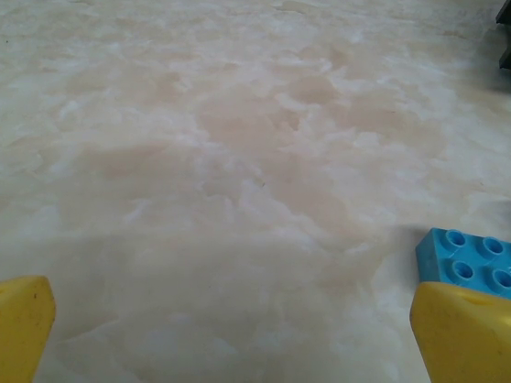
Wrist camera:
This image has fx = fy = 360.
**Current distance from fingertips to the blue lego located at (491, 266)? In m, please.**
around 0.132 metres

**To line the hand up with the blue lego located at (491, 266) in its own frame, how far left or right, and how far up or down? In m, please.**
right 0.115 metres and down 0.037 metres

